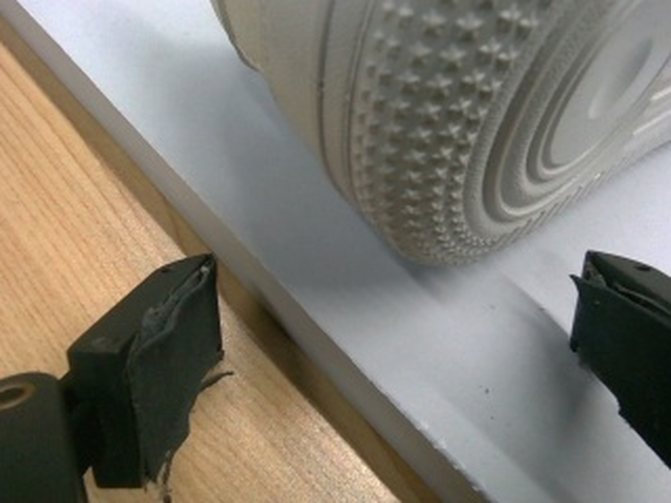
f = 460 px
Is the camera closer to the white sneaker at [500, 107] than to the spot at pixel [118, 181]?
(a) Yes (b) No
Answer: a
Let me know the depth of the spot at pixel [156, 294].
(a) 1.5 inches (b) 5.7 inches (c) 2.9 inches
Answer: c
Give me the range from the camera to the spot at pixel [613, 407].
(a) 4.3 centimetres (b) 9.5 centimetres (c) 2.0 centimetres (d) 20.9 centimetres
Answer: b
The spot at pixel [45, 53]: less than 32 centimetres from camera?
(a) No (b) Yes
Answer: b
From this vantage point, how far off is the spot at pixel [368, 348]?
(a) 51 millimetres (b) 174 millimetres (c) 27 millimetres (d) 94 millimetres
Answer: d
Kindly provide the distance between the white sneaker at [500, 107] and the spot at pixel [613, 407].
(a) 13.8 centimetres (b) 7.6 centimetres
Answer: b
